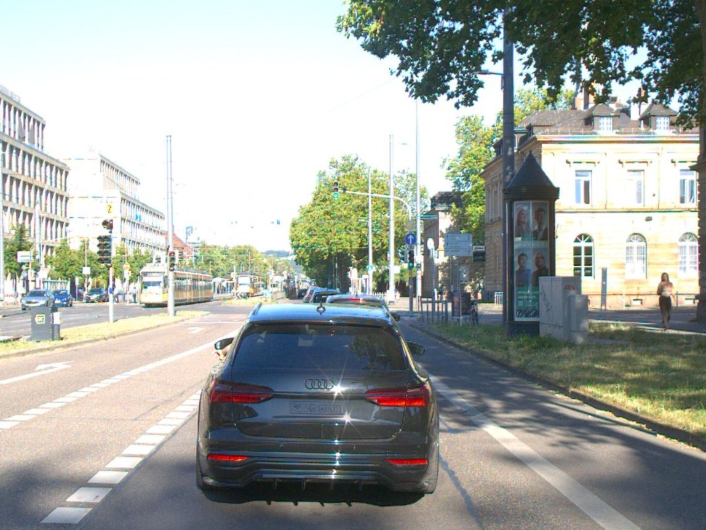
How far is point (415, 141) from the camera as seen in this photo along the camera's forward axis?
6404 cm

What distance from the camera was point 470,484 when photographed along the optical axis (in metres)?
8.24

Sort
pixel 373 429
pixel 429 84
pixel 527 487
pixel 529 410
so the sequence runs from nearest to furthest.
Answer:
pixel 373 429 → pixel 527 487 → pixel 529 410 → pixel 429 84

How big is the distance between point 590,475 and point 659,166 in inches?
2304

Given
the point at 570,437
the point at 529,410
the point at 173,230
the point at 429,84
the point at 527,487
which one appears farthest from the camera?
the point at 173,230

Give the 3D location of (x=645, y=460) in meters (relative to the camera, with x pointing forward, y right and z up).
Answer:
(9.47, 2.77, -1.76)

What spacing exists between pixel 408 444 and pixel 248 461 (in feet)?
3.60

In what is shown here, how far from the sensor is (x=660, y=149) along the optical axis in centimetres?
6395

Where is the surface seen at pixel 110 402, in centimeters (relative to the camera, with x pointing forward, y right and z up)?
(1349, -333, -180)

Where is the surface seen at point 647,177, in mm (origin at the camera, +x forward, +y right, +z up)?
(63976, 18798, 5313)

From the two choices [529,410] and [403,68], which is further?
[403,68]

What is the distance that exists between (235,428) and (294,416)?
1.39ft

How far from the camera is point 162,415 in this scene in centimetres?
1229

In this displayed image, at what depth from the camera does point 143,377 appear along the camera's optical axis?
684 inches

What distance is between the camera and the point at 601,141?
209 ft

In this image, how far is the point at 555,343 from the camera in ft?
79.2

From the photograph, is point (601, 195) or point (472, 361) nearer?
point (472, 361)

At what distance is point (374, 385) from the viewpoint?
6764mm

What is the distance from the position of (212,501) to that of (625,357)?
1426cm

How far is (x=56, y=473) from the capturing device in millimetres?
8294

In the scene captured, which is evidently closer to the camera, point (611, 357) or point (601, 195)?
point (611, 357)

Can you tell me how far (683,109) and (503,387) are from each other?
472 inches

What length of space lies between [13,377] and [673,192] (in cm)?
5433
